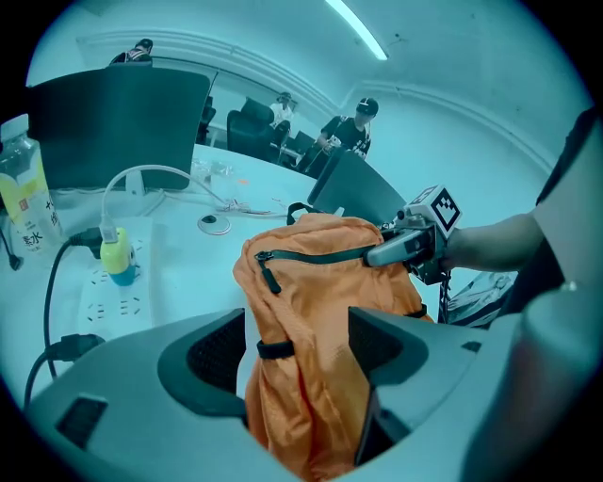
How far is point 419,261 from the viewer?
0.198 meters

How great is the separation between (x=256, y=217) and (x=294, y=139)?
3215mm

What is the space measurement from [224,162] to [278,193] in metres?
0.309

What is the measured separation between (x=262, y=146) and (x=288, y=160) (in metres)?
1.772

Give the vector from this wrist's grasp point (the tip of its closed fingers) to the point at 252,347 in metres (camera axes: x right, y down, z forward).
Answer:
(-0.068, 0.075, 0.032)

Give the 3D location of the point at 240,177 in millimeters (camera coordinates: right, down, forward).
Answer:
(-214, -223, 454)

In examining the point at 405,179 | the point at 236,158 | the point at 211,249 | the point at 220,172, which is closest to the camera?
the point at 211,249

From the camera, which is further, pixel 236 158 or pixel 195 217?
pixel 236 158

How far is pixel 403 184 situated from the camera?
1.781m

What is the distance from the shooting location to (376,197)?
623 mm

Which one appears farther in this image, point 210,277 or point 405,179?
point 405,179

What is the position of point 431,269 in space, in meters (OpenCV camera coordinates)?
(0.218, 0.049, 0.189)

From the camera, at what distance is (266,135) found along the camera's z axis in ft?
3.728

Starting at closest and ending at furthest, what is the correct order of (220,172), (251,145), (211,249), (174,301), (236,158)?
(174,301) < (211,249) < (220,172) < (236,158) < (251,145)

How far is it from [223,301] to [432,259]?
1.062 feet

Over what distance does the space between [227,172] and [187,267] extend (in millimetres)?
359

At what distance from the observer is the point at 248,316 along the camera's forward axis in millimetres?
169

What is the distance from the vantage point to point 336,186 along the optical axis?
48.1 centimetres

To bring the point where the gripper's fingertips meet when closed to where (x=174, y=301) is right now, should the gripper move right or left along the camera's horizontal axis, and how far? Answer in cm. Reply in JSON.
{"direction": "left", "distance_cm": 16.5}

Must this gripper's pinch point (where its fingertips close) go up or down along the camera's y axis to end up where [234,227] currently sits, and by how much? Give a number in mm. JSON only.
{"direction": "up", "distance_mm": 82}

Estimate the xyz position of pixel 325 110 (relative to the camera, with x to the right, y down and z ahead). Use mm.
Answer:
(501, -2761, 2366)

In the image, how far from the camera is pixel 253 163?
0.707m

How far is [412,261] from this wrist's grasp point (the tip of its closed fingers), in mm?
205

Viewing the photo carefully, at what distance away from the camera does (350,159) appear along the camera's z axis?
1.356 feet

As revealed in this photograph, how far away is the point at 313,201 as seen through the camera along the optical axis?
0.513 meters

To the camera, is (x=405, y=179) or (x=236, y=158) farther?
(x=405, y=179)

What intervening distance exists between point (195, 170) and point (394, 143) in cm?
268.0
